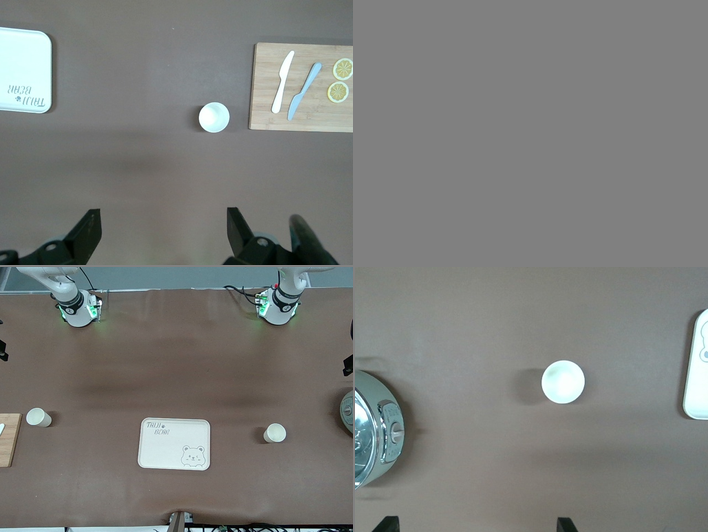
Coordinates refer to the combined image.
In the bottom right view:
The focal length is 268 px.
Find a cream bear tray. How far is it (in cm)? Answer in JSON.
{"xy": [700, 366], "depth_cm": 54.0}
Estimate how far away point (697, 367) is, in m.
0.541
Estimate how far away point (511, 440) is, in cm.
58.7
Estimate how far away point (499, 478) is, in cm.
60.2
